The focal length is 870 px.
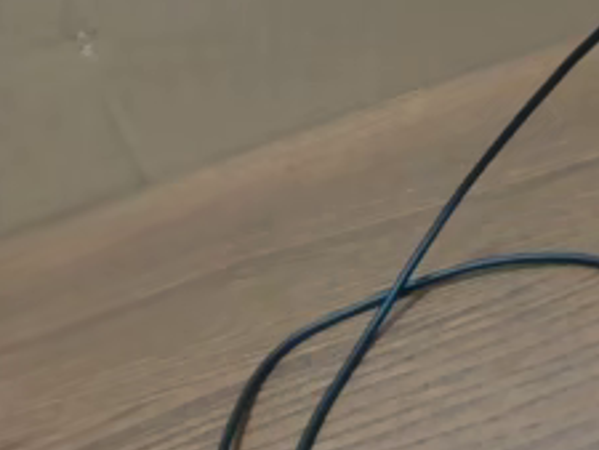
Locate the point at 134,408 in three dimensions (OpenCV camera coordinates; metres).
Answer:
(-0.082, 0.090, 0.440)

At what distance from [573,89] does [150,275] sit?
0.962ft

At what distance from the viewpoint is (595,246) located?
41.4 cm

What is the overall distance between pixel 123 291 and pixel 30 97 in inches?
7.35

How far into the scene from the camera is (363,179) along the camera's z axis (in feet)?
1.79

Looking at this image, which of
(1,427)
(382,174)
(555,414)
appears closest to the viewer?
(555,414)

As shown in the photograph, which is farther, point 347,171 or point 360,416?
point 347,171

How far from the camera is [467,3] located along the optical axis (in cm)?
59.9

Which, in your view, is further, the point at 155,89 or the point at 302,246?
the point at 155,89

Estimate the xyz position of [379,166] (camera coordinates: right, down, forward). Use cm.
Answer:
(5.2, -3.9, 55.6)

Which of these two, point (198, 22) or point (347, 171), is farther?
point (198, 22)

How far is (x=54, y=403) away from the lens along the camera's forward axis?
0.47m

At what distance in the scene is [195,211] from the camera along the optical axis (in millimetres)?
597

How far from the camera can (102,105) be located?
637 mm

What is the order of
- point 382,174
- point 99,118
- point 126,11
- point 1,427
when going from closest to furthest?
point 1,427, point 382,174, point 126,11, point 99,118

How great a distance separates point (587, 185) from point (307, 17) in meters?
0.24

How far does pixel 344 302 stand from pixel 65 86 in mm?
301

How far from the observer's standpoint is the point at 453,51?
61.6cm

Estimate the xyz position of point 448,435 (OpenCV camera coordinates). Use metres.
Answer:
(0.059, 0.083, 0.352)

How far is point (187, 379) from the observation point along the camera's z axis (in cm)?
44.5

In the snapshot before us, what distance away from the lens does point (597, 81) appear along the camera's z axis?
1.776ft

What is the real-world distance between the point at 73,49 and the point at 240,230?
19.1 centimetres

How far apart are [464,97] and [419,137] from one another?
5.3 centimetres
